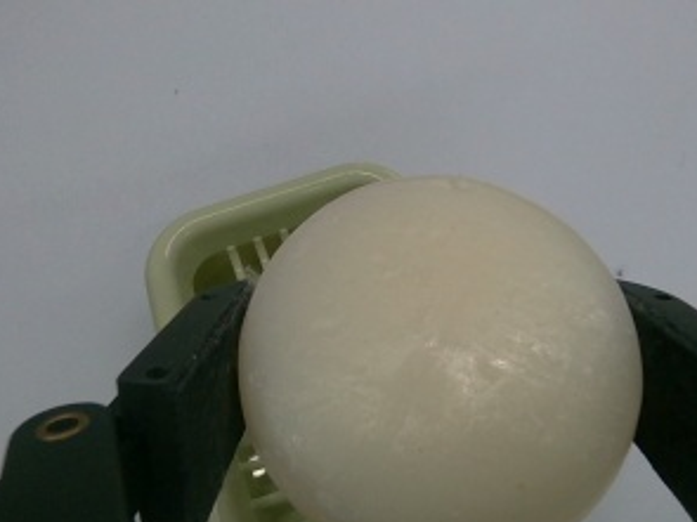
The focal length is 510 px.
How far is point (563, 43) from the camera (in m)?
0.24
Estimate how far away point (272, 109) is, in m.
0.22
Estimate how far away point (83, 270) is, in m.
0.18
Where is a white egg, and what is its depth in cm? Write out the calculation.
Location: (440, 360)
Endpoints: (239, 372), (639, 372)
Size in the image = 639 − 239 = 400 px
Real size ≈ 6.1 cm
Depth = focal length × real size ÷ size in the image = 510 × 6.1 ÷ 400 = 7.8 cm
